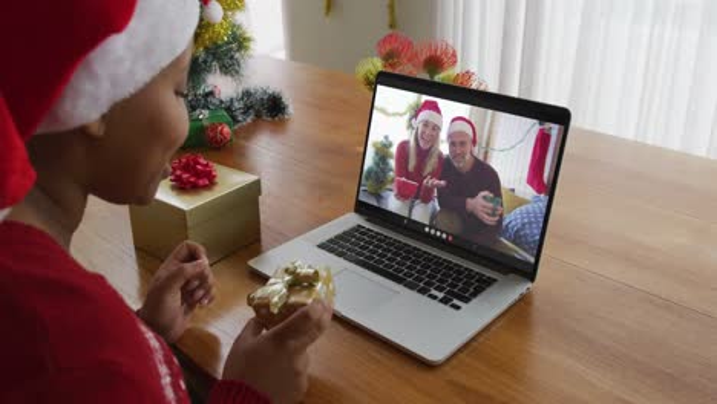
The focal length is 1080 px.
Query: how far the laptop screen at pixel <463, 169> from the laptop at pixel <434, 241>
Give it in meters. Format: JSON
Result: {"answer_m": 0.13}
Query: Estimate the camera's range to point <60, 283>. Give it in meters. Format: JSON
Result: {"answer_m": 1.20}
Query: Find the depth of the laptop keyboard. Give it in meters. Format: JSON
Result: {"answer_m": 1.63}
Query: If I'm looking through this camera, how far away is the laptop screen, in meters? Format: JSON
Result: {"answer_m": 1.62}
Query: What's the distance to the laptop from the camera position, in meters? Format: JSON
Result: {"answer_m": 1.67}
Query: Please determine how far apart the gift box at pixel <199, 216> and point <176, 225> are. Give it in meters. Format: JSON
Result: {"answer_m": 0.04}
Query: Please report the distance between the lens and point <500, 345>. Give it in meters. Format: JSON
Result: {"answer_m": 1.48}
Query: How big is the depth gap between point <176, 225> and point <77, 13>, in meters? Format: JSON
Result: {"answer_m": 0.51}
